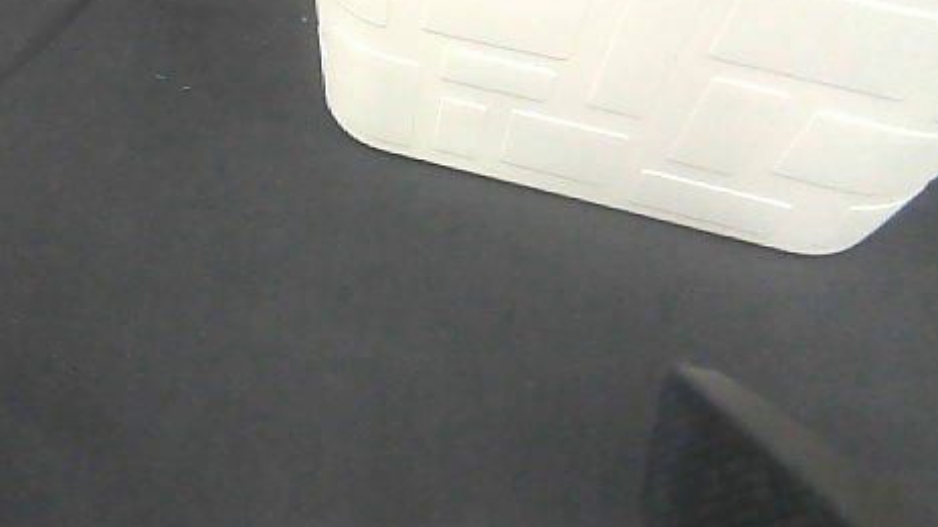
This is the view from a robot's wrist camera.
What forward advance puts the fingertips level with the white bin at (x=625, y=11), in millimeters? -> ~180 mm.
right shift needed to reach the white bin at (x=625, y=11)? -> Yes.
